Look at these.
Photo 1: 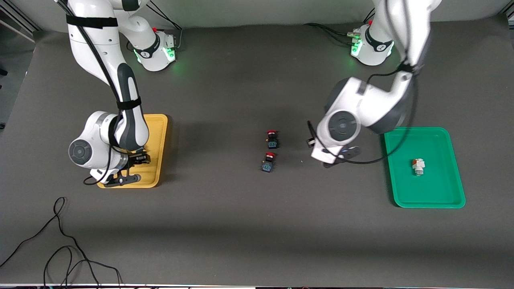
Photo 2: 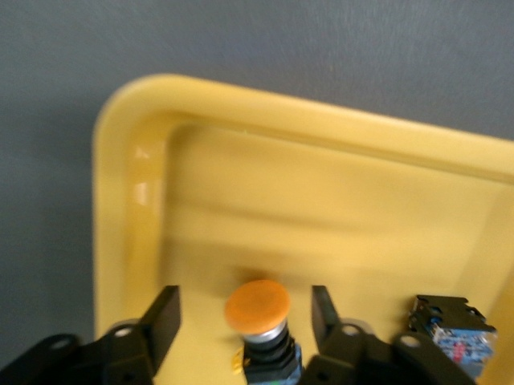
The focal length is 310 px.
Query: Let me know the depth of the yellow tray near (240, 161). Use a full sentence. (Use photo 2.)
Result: The camera is separated from the yellow tray near (240, 161) by 170 millimeters.
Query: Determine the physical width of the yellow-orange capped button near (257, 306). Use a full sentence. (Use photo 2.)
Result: The real-world width of the yellow-orange capped button near (257, 306) is close to 38 millimeters.
